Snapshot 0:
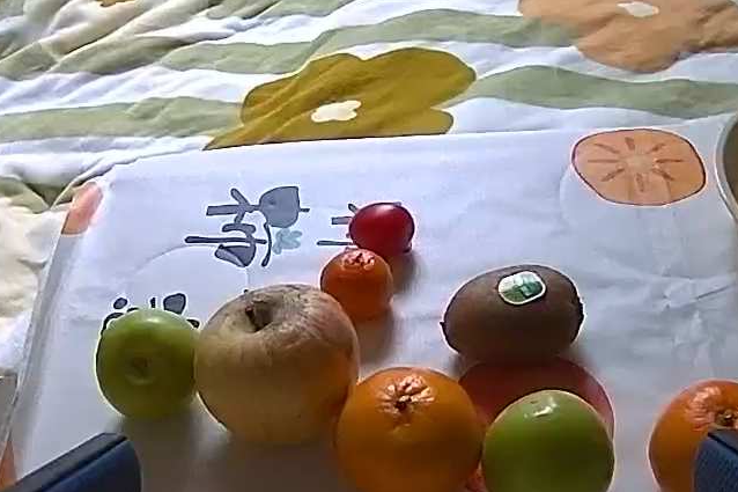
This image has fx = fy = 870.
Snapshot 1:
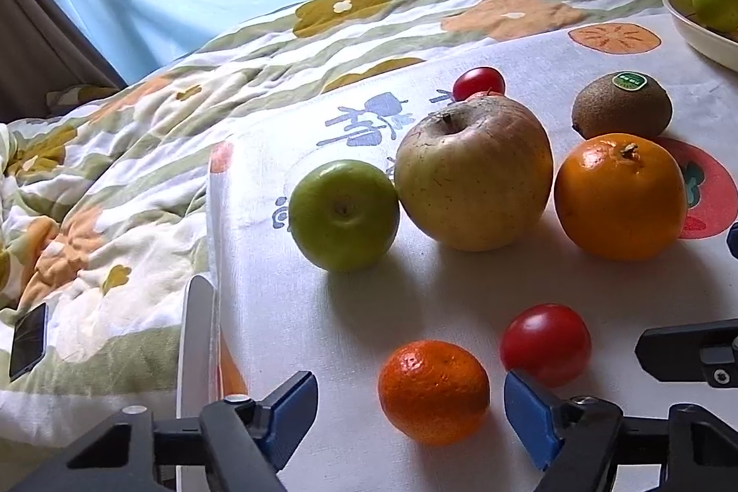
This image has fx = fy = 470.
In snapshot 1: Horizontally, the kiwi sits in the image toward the right.
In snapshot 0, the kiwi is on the right.
